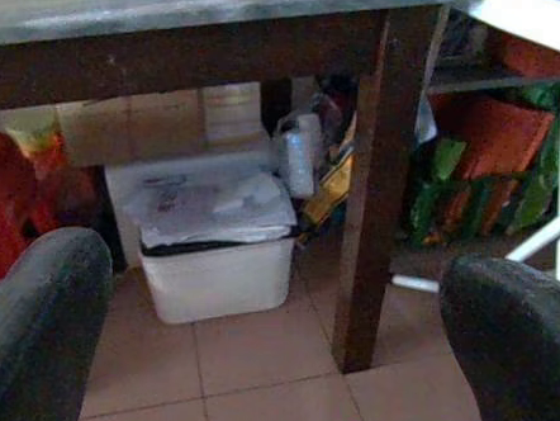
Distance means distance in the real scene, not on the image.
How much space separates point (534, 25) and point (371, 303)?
0.51m

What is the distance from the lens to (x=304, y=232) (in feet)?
4.10

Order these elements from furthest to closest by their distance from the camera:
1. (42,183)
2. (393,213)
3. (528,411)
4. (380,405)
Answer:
(42,183), (380,405), (393,213), (528,411)

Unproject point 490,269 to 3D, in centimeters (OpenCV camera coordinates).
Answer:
(3.7, 1.0, 9.2)

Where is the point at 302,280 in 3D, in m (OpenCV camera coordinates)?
(0.051, 0.168, 1.236)

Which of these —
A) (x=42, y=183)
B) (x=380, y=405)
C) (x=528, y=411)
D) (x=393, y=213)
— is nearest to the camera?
(x=528, y=411)

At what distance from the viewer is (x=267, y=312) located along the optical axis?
115.1 cm

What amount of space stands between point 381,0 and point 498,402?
566 millimetres

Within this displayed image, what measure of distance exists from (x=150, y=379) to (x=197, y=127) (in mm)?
541

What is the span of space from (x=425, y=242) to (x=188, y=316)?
59.6 cm

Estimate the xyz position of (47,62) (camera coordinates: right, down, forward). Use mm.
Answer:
(-255, -162, 555)

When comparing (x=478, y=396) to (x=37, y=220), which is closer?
(x=478, y=396)

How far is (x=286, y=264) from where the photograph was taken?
3.566 feet

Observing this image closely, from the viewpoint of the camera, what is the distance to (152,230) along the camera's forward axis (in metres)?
0.97

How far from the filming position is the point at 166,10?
528 millimetres

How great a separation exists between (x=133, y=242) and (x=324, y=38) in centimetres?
78.7

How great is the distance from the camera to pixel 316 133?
3.877ft

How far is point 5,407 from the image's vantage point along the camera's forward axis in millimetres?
57

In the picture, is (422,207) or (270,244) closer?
(270,244)

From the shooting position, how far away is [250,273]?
1.06m

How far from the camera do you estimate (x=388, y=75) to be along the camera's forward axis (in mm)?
657

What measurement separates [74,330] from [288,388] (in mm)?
965

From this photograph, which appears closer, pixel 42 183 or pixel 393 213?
pixel 393 213
